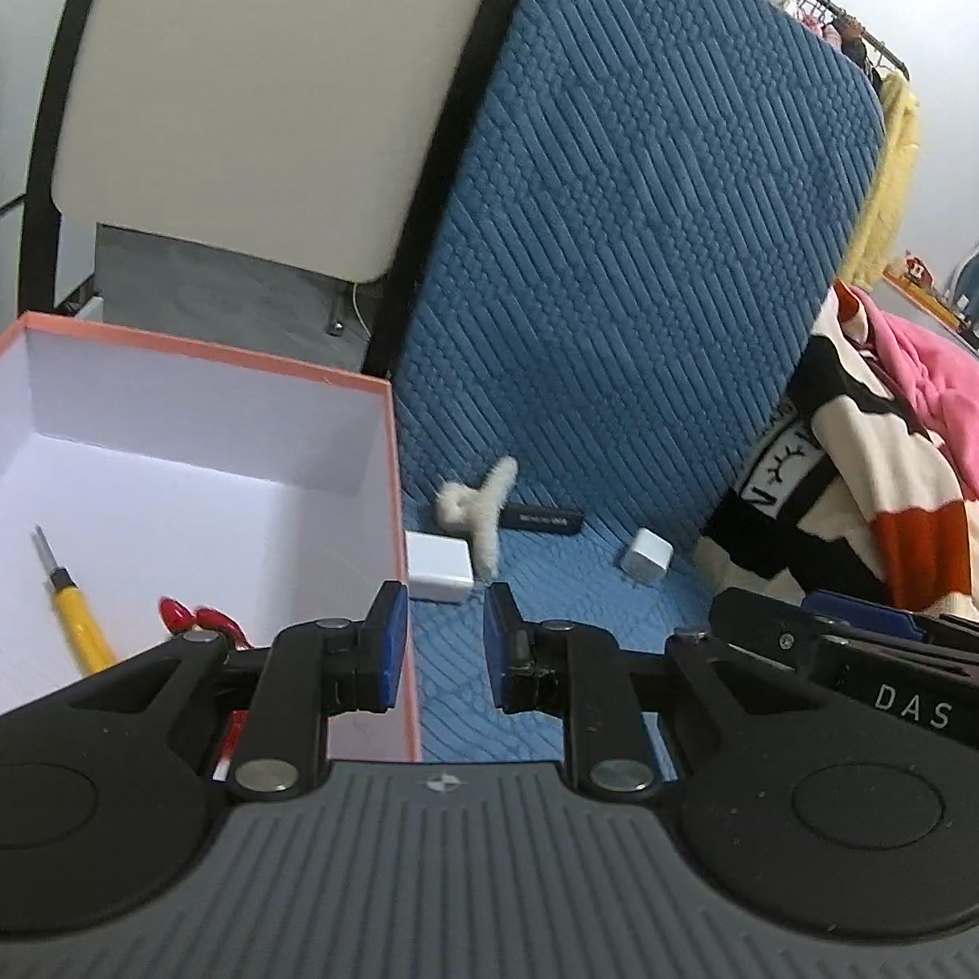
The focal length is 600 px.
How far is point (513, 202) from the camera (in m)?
0.414
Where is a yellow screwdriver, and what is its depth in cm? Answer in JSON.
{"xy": [83, 632], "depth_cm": 31.6}
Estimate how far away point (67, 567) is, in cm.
36.9
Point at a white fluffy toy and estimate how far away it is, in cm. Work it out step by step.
Pixel: (472, 512)
Edges: (436, 506), (498, 518)
Apparent size = sqrt((498 - 436)^2 + (518 - 506)^2) = 63 px
Real size: about 5.5 cm
Depth = focal length * real size / apparent size = 600 * 5.5 / 63 = 52.4 cm
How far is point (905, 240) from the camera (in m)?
1.788
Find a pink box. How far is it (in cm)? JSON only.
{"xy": [227, 479], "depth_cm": 49.4}
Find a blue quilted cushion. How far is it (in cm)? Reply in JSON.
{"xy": [669, 164], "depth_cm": 40.4}
